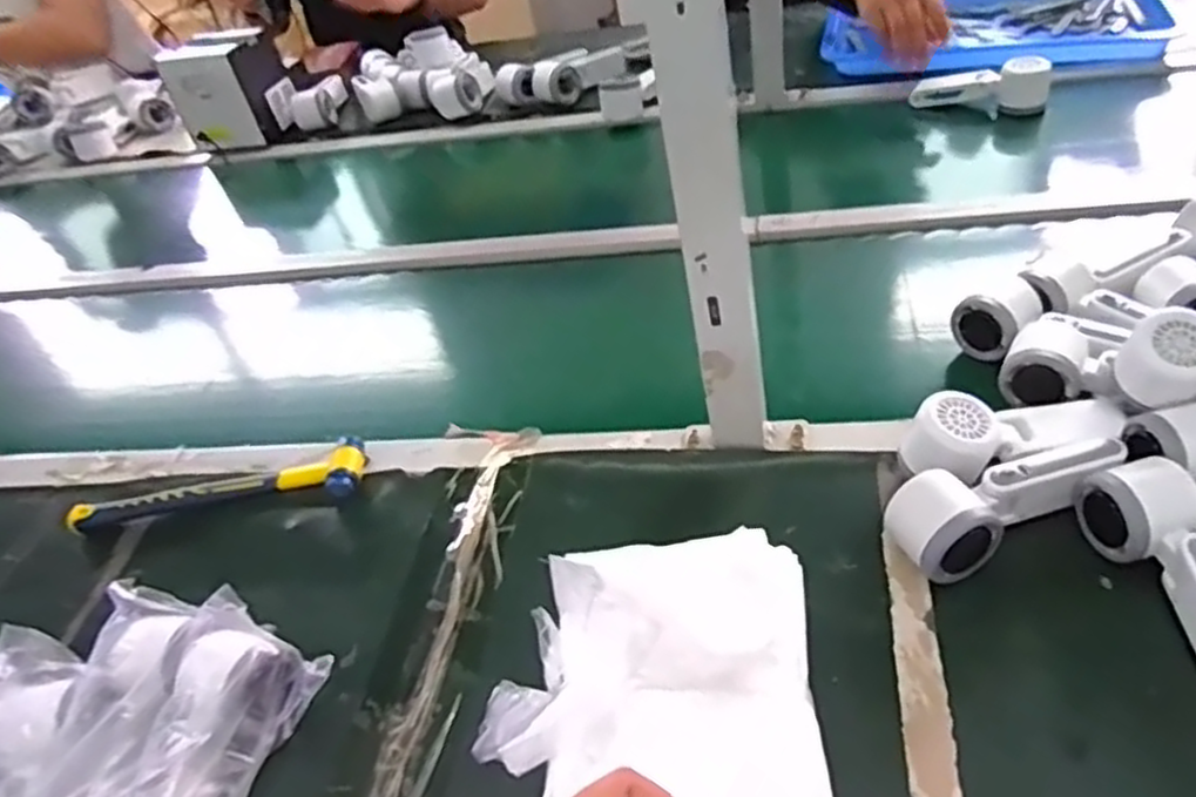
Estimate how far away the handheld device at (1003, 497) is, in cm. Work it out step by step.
Edges: (921, 574), (1116, 439)
Physical size ~ 15.7 cm
Size in pixels = sqrt((1116 - 921)**2 + (574 - 439)**2) = 237 px
Focal length ~ 830 px
Depth = focal length * physical size / size in pixels = 830 * 15.7 / 237 = 55.0 cm
